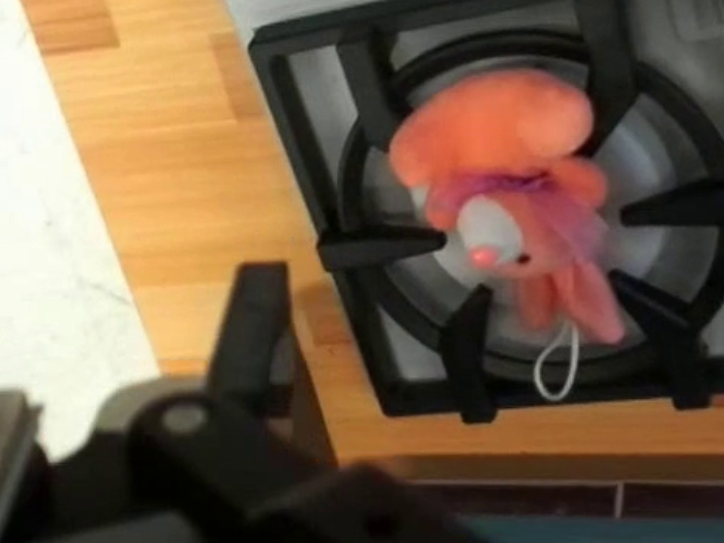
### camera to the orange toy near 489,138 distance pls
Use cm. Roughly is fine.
29

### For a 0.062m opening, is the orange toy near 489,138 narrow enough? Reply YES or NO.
YES

